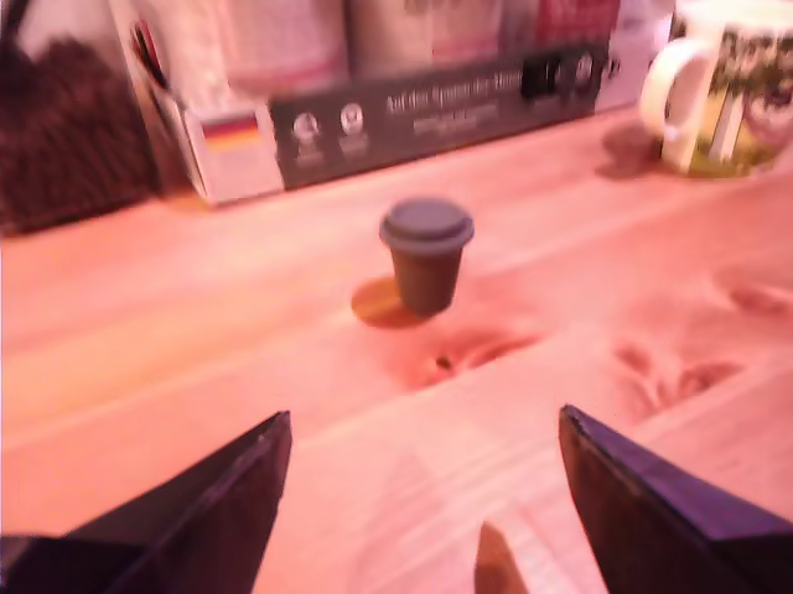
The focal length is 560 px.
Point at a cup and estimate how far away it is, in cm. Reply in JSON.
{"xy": [425, 234], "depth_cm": 19.6}
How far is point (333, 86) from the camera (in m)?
0.281
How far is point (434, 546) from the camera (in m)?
0.150
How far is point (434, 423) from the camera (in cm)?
18.1
